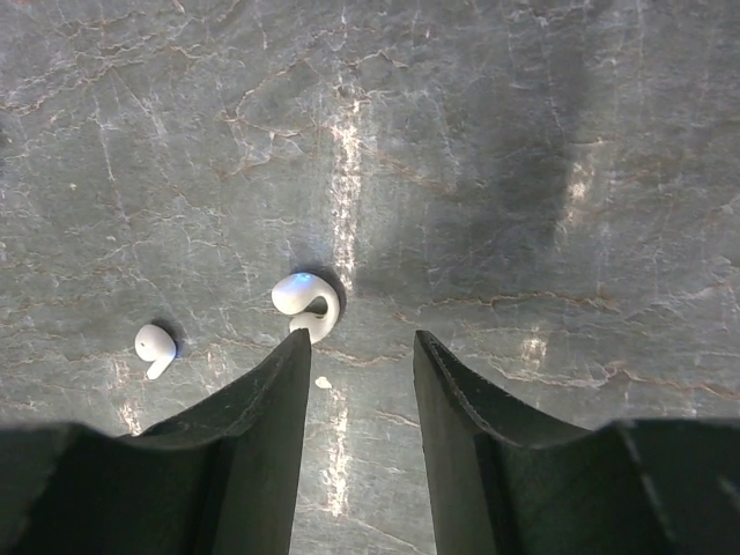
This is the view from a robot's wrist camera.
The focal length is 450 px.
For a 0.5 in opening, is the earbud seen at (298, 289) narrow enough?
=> no
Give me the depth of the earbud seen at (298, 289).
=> Roughly 16.5 cm.
